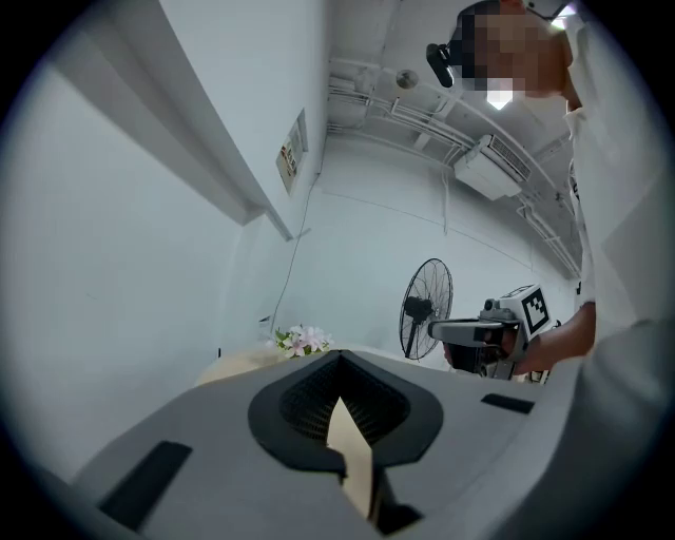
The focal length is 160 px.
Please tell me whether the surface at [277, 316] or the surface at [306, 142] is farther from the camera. the surface at [277, 316]
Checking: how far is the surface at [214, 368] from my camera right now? ~0.40 metres
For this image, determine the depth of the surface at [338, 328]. ~1.62 metres
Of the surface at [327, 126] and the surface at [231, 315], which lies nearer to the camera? the surface at [231, 315]
